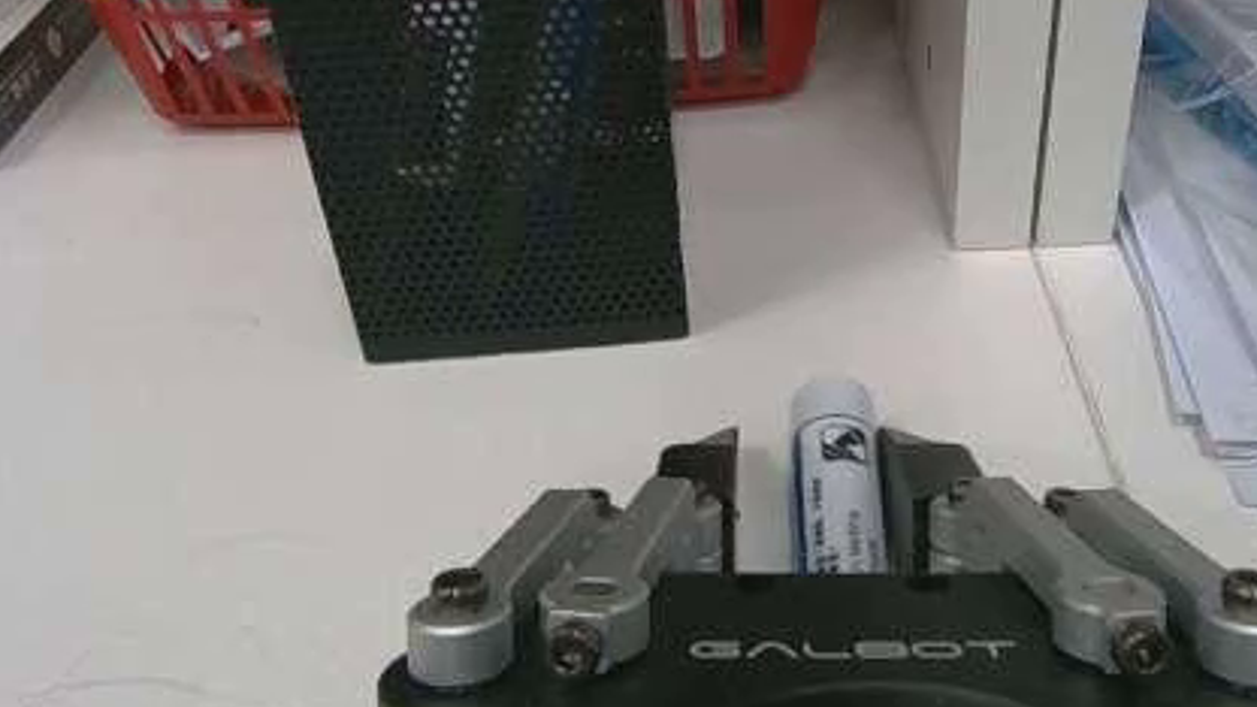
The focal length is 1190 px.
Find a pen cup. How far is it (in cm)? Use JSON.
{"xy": [460, 1], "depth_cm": 21.7}
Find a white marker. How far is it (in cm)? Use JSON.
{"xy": [838, 478], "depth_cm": 20.0}
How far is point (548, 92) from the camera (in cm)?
22.8
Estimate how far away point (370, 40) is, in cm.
21.9
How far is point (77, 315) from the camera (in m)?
0.280
